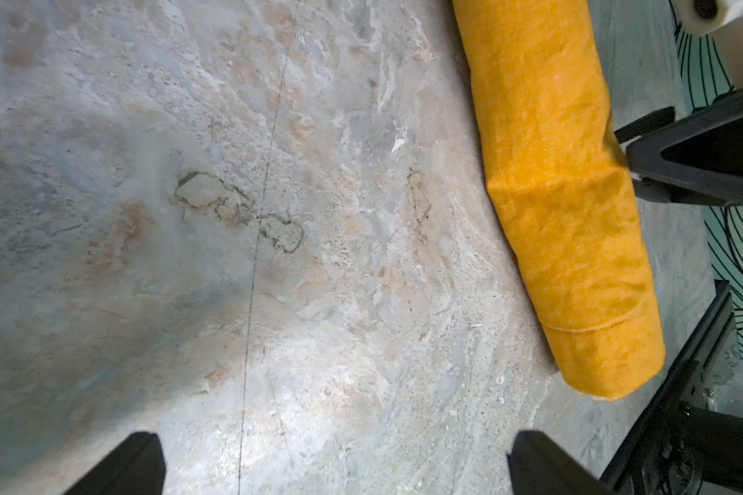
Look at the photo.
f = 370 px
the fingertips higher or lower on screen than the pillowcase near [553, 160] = lower
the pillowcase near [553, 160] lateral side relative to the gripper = right
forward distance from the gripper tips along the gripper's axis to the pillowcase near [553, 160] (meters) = 0.147
